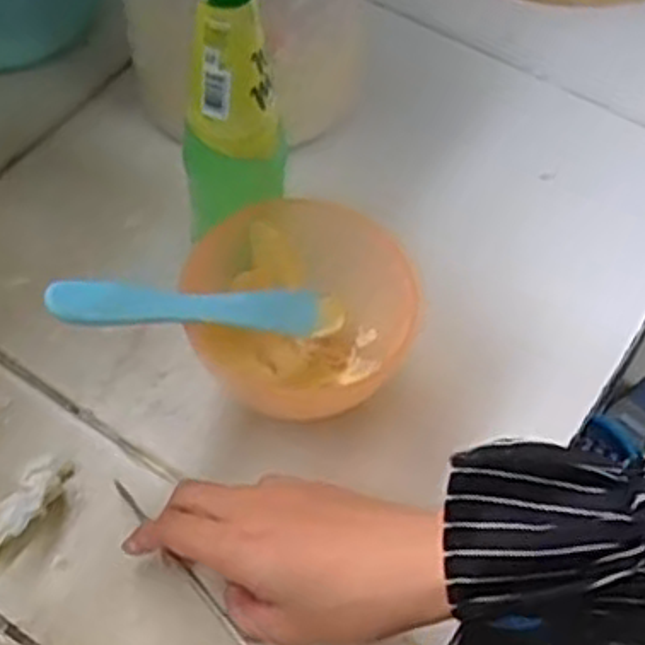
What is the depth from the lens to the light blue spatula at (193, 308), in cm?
50.0
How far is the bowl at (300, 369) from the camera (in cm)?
54.1
